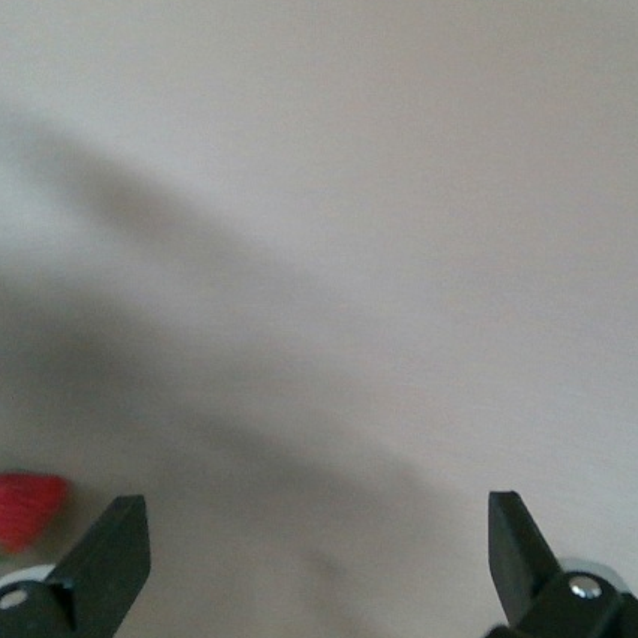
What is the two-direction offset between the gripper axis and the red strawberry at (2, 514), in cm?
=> Left 12.4 cm, then down 3.1 cm.
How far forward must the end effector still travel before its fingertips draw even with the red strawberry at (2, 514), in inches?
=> Around 2.1 in.
